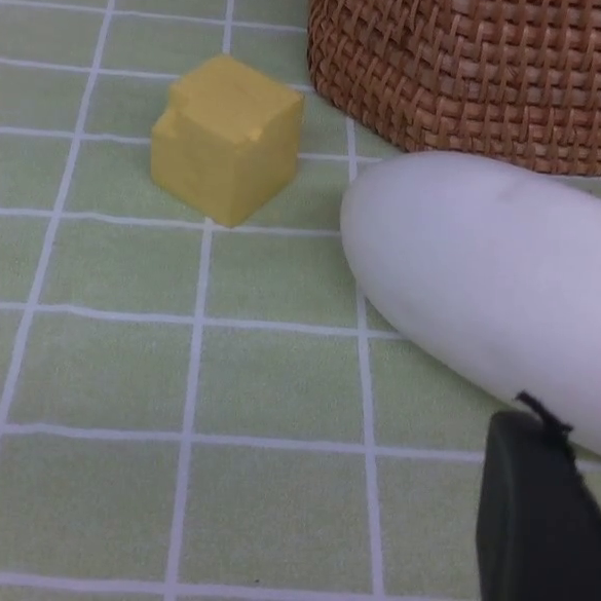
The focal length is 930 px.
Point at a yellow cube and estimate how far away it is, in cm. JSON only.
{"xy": [223, 160], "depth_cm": 27.1}
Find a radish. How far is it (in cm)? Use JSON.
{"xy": [538, 289], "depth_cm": 21.5}
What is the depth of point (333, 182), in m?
0.31
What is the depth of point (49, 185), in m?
0.29
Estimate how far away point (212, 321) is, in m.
0.26
